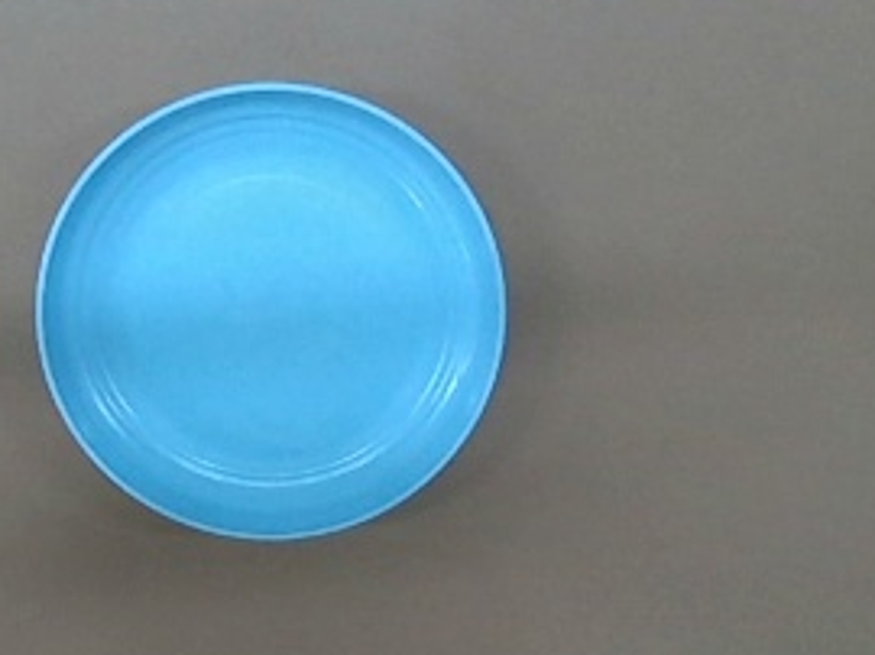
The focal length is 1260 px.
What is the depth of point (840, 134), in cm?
53.1
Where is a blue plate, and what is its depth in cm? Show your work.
Pixel: (273, 309)
Edge pixels: (37, 311), (503, 311)
Apparent size = 503 − 37 = 466 px
True size ≈ 19.6 cm
Depth = focal length × true size / apparent size = 1260 × 19.6 / 466 = 53.0 cm
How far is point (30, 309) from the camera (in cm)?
55.1
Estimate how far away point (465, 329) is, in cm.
53.9
